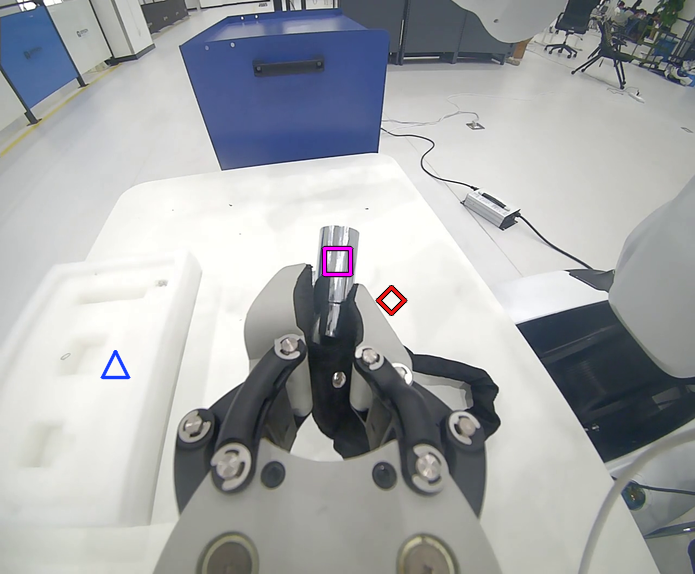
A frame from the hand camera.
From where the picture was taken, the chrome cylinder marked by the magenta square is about 5 inches away.
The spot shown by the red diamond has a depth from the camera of 13 inches.
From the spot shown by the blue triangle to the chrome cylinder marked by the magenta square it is 11 inches.
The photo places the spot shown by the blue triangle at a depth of 10 inches.
